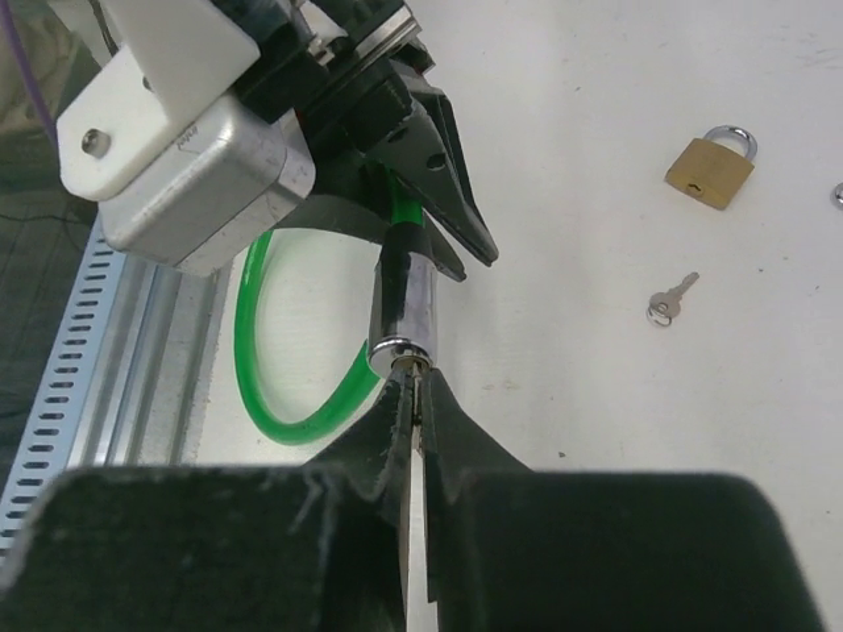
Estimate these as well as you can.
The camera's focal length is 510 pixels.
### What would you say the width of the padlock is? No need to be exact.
47 millimeters

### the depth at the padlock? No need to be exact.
365 millimeters

